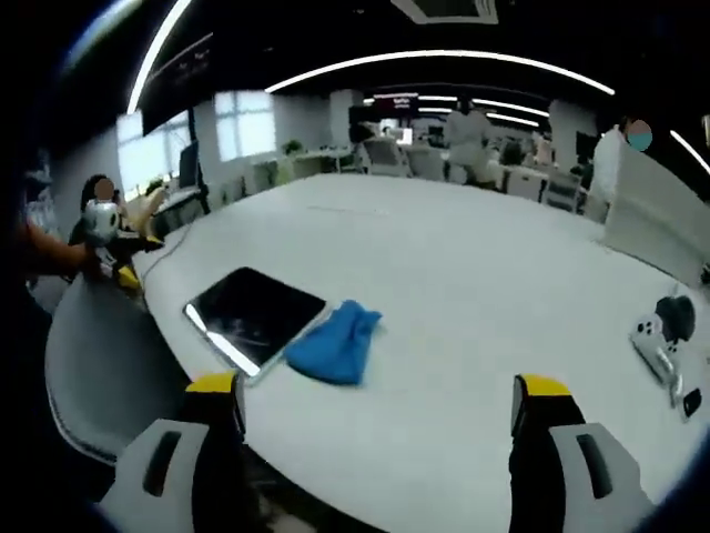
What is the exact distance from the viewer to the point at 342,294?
1.163ft

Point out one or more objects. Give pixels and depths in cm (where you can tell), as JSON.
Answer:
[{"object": "cloth", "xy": [335, 342], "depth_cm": 25.4}, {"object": "mirror", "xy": [254, 313]}]

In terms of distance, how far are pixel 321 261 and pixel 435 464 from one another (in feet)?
1.26

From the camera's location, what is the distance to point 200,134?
300.9cm

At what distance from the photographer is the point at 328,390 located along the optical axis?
218mm

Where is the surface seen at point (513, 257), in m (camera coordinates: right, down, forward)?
(0.318, -0.030, 0.445)

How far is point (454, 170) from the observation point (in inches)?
92.99

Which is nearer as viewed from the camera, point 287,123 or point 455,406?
point 455,406

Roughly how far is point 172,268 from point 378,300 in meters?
0.54

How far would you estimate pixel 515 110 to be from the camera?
290.4 cm

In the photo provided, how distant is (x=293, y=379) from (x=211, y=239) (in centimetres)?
58.4

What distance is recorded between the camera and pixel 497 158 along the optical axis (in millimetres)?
2905

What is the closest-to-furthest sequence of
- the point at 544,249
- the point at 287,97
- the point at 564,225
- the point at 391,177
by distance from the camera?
the point at 544,249
the point at 564,225
the point at 391,177
the point at 287,97

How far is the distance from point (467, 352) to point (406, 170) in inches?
88.79

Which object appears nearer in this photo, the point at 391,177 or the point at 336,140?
the point at 391,177

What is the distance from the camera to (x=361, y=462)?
0.15m

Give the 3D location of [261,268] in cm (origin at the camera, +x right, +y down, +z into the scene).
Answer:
(-21.3, -0.5, 43.0)

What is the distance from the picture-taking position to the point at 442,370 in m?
0.23
